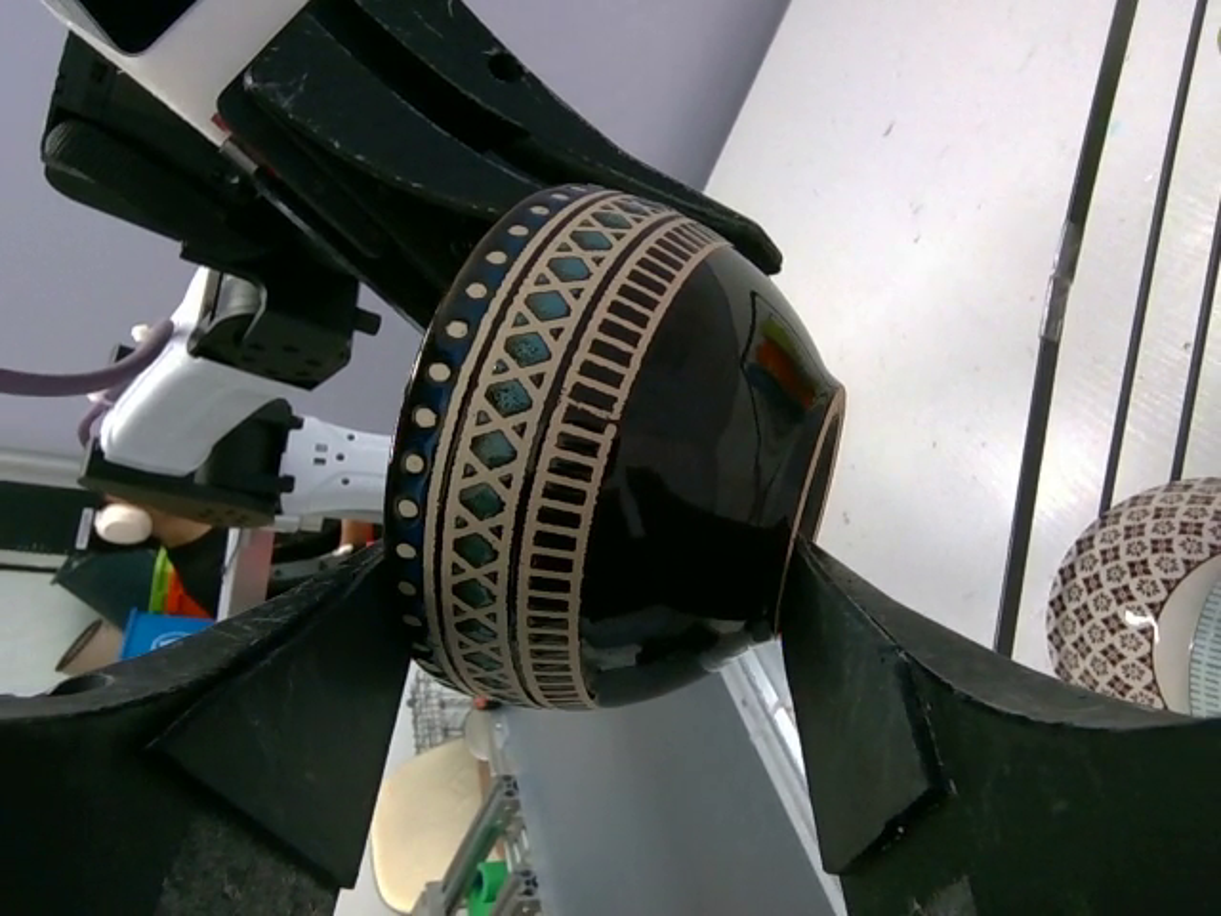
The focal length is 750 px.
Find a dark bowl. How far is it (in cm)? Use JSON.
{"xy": [617, 439], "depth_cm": 11.4}
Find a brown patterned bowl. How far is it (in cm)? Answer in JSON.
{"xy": [1130, 615], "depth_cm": 24.5}
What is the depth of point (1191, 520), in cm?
24.8
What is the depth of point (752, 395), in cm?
12.7
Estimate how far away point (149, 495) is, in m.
0.476
